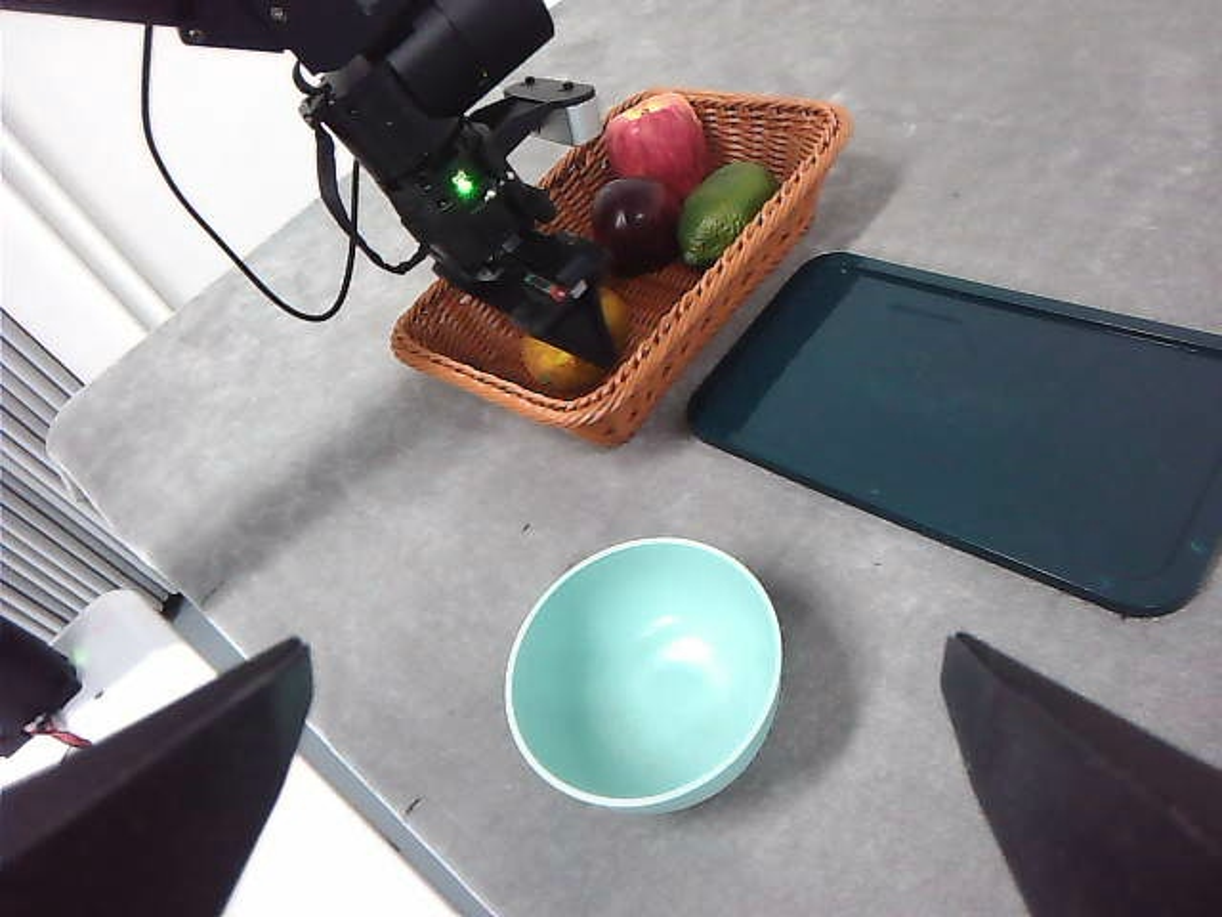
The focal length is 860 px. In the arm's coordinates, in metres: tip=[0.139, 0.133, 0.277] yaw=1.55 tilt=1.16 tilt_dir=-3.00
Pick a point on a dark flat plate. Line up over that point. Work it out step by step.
Dark flat plate: pixel (957, 419)
Spot straight below the gripper: below the image
Gap right in the image ≈ 0.093 m
Gap up in the image ≈ 0.260 m
Image right, in the arm's axes = (cos(yaw), sin(yaw)) = (cos(1.55), sin(1.55)) = (0.021, 1.000)
Image up, in the arm's axes = (-sin(yaw), cos(yaw)) = (-1.000, 0.021)
Move = gap right × image right + gap up × image up = 0.093 × (0.021, 1.000) + 0.260 × (-1.000, 0.021) = (-0.258, 0.098) m
New position = tip + move = (0.139, 0.133) + (-0.258, 0.098) = (-0.119, 0.231) m
Length of the move = √((-0.258)² + 0.098²) = 0.276 m
Already lined up (within 0.02 m)? 0.276 ≥ 0.02, so no
